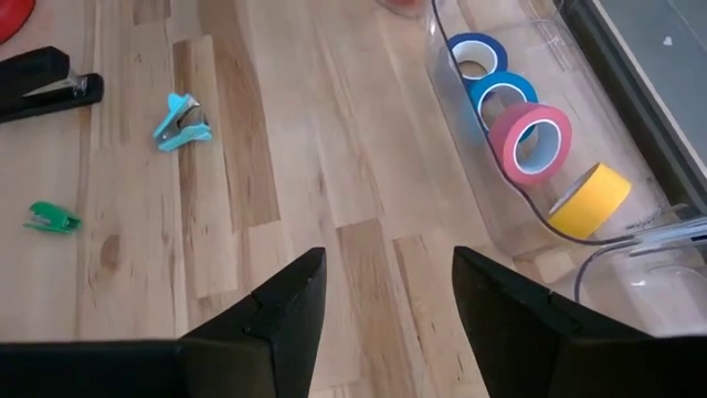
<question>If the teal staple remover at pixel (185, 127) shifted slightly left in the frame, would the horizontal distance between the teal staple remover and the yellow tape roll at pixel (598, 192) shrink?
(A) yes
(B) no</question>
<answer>B</answer>
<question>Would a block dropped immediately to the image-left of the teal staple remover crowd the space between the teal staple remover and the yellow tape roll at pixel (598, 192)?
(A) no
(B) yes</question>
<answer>A</answer>
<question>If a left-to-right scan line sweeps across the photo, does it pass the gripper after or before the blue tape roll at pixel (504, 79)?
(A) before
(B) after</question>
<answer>A</answer>
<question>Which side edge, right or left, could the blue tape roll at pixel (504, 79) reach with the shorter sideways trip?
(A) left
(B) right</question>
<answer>B</answer>
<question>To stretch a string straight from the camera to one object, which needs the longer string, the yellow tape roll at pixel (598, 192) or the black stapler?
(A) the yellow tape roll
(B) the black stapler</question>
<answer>B</answer>
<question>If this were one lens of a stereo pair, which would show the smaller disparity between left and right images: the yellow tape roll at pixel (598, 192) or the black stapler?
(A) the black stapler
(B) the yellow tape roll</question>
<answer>A</answer>
